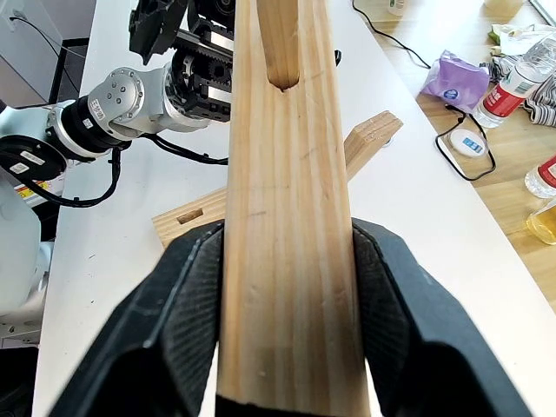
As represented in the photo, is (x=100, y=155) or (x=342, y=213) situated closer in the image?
(x=342, y=213)

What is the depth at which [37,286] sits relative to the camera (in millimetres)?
357

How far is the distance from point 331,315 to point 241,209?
0.04 metres

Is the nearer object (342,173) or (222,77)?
(342,173)

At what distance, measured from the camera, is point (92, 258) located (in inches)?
15.16

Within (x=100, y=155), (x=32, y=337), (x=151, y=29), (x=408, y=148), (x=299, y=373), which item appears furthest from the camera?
(x=408, y=148)

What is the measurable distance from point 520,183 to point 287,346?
26.21 inches

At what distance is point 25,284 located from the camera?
332mm

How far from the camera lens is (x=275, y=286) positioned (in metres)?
0.08

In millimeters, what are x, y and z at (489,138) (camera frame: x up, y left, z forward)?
(168, -450, 582)

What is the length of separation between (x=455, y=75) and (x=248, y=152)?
67.1 centimetres

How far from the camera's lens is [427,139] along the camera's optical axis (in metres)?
0.55

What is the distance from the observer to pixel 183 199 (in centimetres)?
44.3

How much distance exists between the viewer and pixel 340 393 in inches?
2.78

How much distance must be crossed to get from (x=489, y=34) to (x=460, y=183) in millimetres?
631

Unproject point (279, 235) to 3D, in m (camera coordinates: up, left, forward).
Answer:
(-0.007, 0.002, 0.085)

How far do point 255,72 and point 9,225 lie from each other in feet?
1.25

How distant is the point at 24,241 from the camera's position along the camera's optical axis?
0.33 meters

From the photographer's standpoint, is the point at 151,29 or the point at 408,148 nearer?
the point at 151,29

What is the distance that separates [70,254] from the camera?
1.267 feet

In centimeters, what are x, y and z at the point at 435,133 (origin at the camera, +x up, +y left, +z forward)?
(17.1, -31.6, 55.7)

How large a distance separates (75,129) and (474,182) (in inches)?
25.27

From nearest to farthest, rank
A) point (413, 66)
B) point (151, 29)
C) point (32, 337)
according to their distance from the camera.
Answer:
point (151, 29) → point (32, 337) → point (413, 66)
